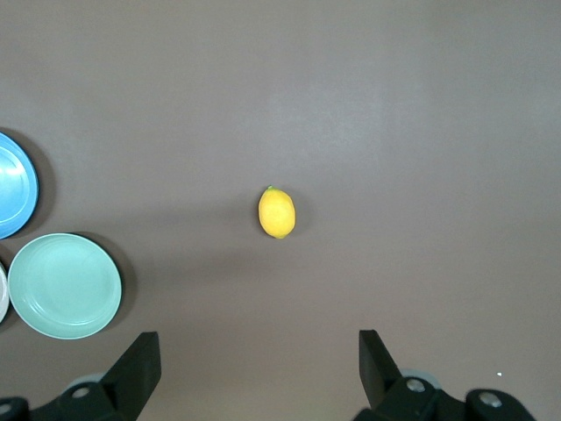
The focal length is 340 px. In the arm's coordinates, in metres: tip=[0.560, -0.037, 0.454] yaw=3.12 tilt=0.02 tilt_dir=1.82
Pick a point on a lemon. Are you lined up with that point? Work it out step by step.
Lemon: pixel (277, 212)
Spot straight below the gripper: (272, 216)
Offset right in the picture ≈ 0.007 m
Offset up in the picture ≈ 0.006 m
Picture right, in the arm's axes = (cos(yaw), sin(yaw)) = (cos(3.12), sin(3.12)) = (-1.000, 0.022)
Picture up, in the arm's axes = (-sin(yaw), cos(yaw)) = (-0.022, -1.000)
Move = offset right × picture right + offset up × picture up = 0.007 × (-1.000, 0.022) + 0.006 × (-0.022, -1.000) = (-0.007, -0.006) m
Target = tip + move = (0.560, -0.037) + (-0.007, -0.006) = (0.553, -0.043) m
Length of the move = √((-0.007)² + (-0.006)²) = 0.009 m
Lined up (within 0.02 m)? 0.009 < 0.02, so yes
